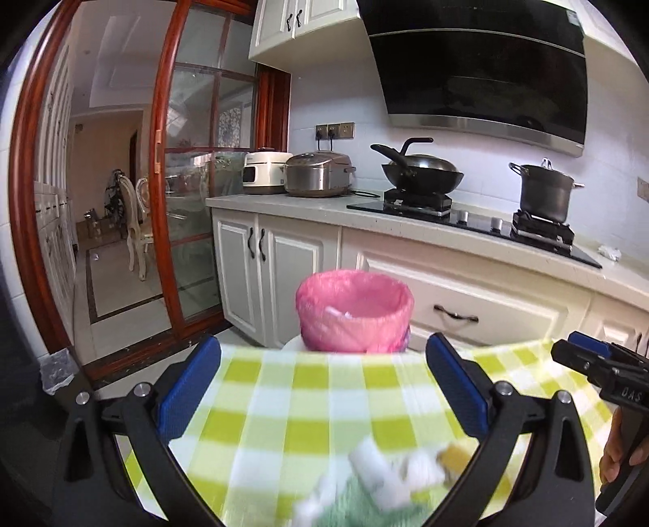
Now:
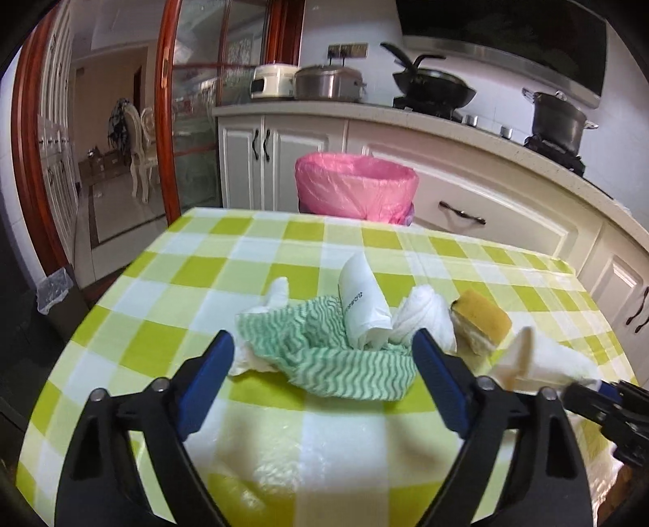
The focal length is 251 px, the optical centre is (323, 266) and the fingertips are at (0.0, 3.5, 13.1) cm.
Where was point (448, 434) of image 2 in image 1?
out of view
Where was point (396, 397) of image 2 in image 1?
out of view
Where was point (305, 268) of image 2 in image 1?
[317, 423]
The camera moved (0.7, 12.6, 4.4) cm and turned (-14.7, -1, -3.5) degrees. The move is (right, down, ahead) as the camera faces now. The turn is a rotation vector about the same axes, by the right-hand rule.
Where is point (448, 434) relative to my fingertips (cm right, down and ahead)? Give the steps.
Same point in image 1: out of view, so can't triangulate
Depth ≈ 13.7 cm
Right of the camera ≈ 9.2 cm
Down from the camera ≈ 12.4 cm
From the fingertips = (right, down, depth) − fingertips = (9.2, 12.4, 13.7) − (0.0, 3.5, 13.1) = (9.2, 8.9, 0.6) cm
Between the fingers? no
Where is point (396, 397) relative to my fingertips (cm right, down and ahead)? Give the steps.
Same point in image 1: out of view, so can't triangulate
Depth ≈ 14.4 cm
Right of the camera ≈ 4.8 cm
Down from the camera ≈ 8.6 cm
From the fingertips = (right, down, depth) − fingertips = (4.8, 8.6, 14.4) − (0.0, 3.5, 13.1) = (4.8, 5.1, 1.3) cm
Between the fingers? no
